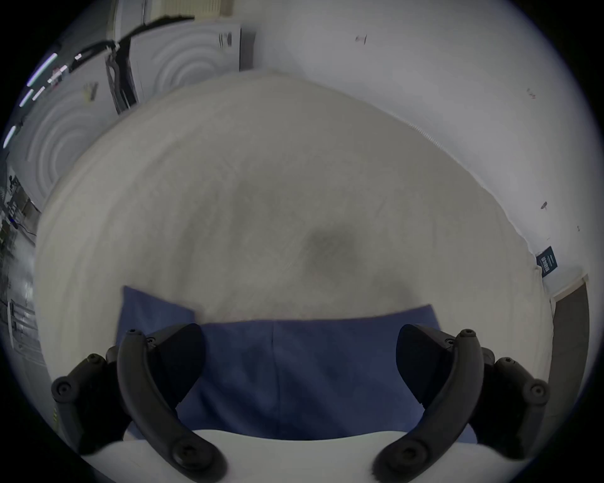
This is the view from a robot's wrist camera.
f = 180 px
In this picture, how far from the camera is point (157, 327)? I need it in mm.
Approx. 99 mm.
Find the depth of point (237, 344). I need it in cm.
Approx. 10.7 cm.
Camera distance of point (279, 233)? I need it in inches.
Approx. 6.2 in.
